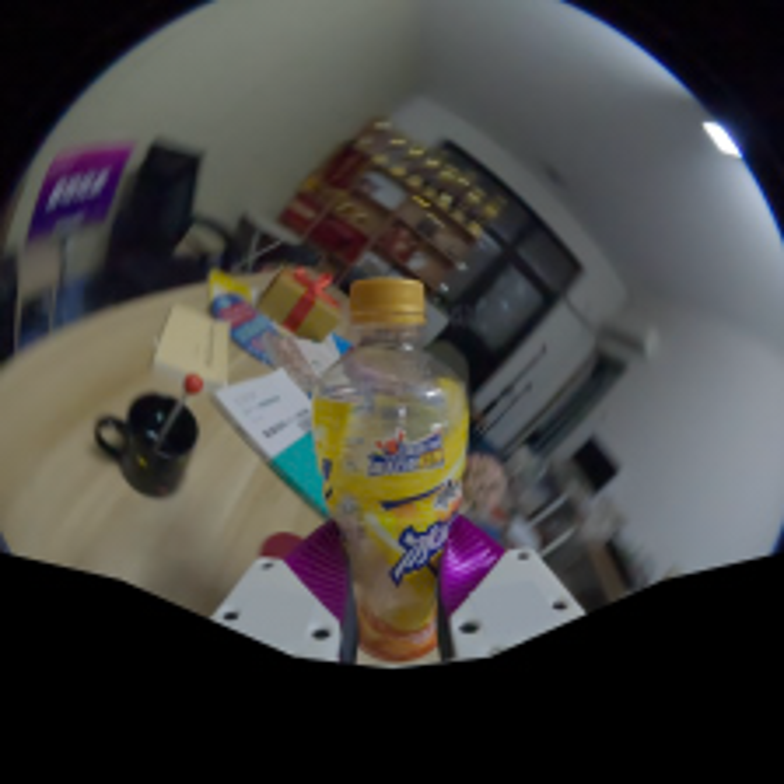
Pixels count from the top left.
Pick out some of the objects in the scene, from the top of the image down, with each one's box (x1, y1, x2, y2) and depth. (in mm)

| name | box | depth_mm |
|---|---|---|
| gift box | [259, 270, 343, 343] | 730 |
| blue snack bag | [210, 294, 280, 368] | 617 |
| beige notebook | [154, 304, 231, 388] | 436 |
| white teal book | [214, 371, 329, 518] | 477 |
| red lollipop | [158, 374, 203, 452] | 273 |
| black mug | [94, 396, 200, 497] | 213 |

